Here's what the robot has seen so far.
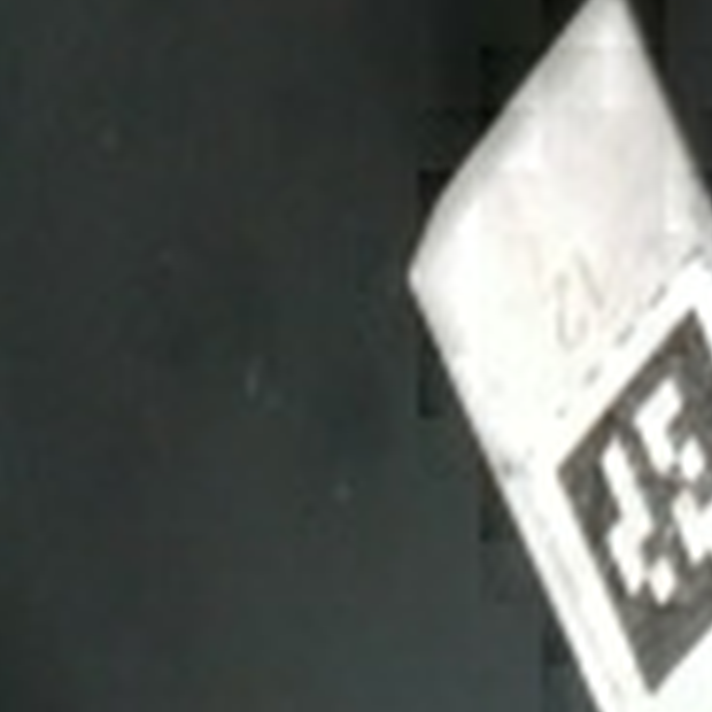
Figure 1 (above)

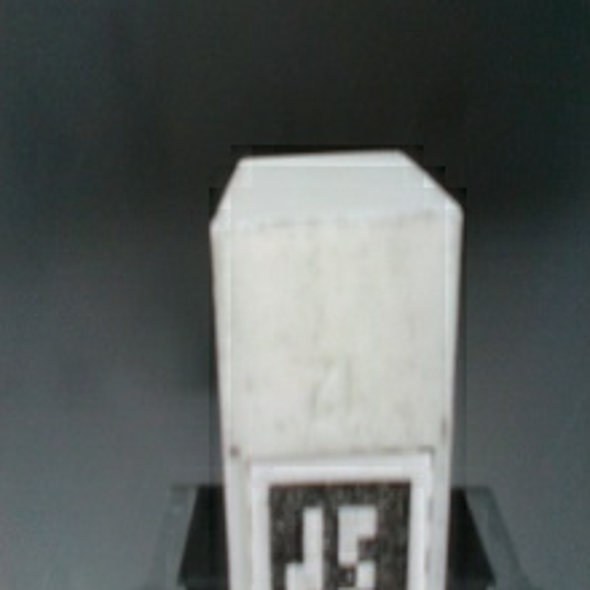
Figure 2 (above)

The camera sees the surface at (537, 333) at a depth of 4.1 inches.
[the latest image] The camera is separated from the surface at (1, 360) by 3.8 inches.
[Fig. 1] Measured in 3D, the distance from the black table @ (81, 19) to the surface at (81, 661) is 2.1 inches.
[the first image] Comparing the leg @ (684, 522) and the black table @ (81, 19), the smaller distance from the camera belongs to the leg.
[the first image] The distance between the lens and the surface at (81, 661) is 7.3 inches.
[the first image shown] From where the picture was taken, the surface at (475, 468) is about 6.8 inches away.
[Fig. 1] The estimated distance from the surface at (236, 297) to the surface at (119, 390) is 0.7 inches.
